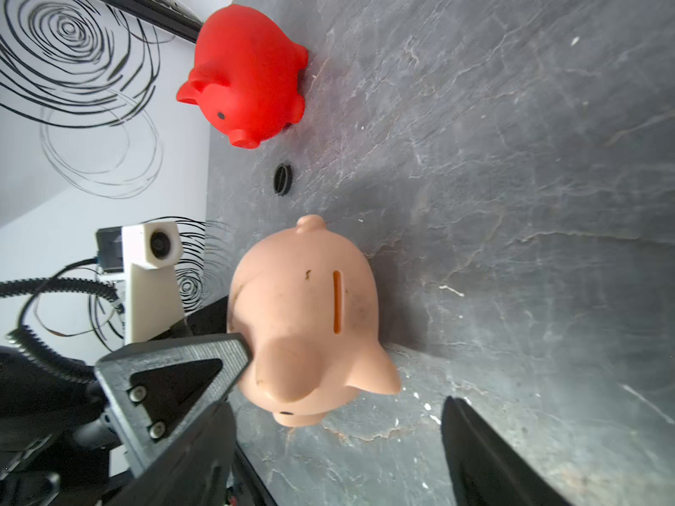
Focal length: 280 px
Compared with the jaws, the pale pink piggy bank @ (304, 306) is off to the left.
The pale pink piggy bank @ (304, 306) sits 15 centimeters from the camera.
